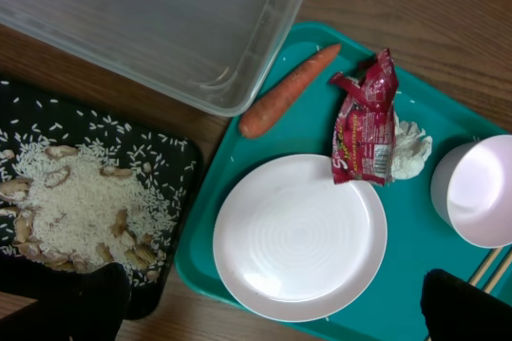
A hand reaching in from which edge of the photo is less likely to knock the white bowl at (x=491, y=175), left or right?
left
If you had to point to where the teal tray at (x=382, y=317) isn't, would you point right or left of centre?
left
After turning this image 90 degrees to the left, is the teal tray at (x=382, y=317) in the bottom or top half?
top
